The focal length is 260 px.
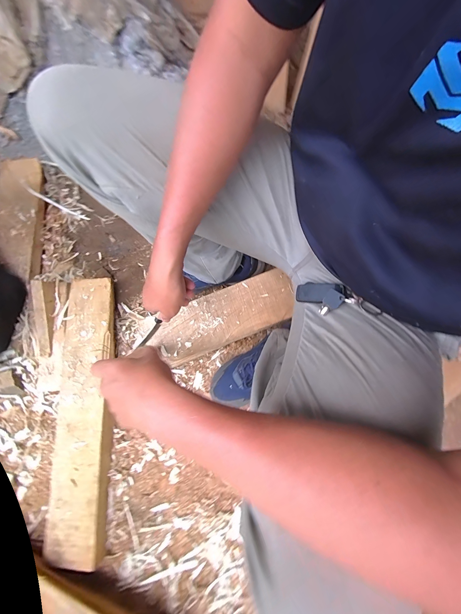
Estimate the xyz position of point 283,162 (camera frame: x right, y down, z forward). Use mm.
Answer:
(74, -203, 359)

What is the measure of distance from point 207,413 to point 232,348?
1.442 ft

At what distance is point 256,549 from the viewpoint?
0.211 meters

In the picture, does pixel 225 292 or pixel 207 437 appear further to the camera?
pixel 225 292

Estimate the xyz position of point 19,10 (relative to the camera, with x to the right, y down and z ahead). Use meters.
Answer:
(-0.543, -0.763, 0.659)

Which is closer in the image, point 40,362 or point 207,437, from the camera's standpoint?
point 207,437

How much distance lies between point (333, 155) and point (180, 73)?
0.780 metres

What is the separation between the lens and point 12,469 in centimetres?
64.4

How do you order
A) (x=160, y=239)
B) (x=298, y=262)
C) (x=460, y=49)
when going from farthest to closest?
(x=298, y=262), (x=160, y=239), (x=460, y=49)

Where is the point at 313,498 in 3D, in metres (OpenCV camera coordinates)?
(0.055, 0.126, 0.168)

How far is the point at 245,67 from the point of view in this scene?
0.781 feet

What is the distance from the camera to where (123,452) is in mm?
603

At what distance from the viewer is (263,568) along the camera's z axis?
0.198 meters

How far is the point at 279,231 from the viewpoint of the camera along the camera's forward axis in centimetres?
39.6

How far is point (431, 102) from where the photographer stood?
5.87 inches

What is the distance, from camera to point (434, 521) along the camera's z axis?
0.140m

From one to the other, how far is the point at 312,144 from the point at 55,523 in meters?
0.845

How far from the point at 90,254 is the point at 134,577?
0.787 meters

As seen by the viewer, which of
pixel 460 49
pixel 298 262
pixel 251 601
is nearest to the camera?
pixel 460 49

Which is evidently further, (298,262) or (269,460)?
(298,262)

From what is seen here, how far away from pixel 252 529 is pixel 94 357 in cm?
52.7

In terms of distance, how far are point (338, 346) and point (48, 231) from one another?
2.644 ft

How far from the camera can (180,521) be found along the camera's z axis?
0.577 meters
